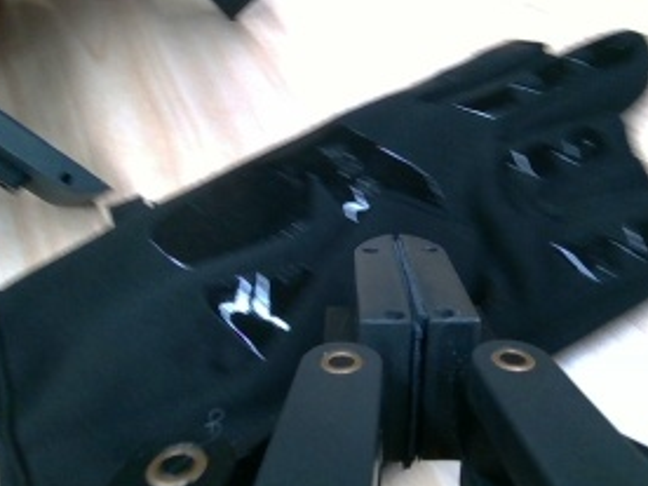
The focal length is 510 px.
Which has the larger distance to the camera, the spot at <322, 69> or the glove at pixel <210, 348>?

The spot at <322, 69>

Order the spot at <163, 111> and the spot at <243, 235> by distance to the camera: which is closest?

The spot at <243, 235>

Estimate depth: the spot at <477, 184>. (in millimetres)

Approx. 139 mm

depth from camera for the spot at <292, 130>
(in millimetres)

Approx. 174 mm

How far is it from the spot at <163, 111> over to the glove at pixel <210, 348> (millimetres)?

Approx. 106 mm

